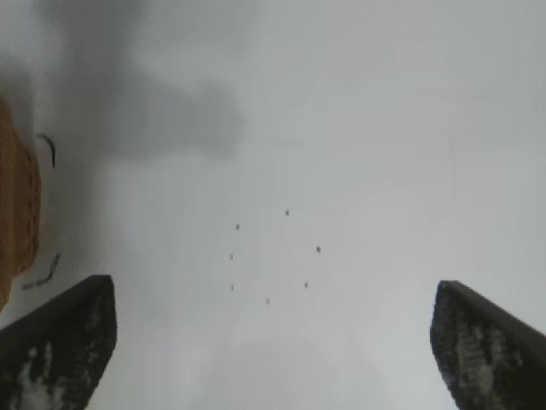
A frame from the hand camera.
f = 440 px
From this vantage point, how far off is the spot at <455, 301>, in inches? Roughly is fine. 4 in
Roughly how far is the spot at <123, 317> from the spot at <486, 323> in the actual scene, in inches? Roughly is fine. 12 in
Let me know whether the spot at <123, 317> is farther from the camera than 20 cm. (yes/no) yes
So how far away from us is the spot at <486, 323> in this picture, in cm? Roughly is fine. 10 cm
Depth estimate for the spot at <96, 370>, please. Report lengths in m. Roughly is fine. 0.11 m
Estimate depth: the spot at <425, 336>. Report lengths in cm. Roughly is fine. 35 cm
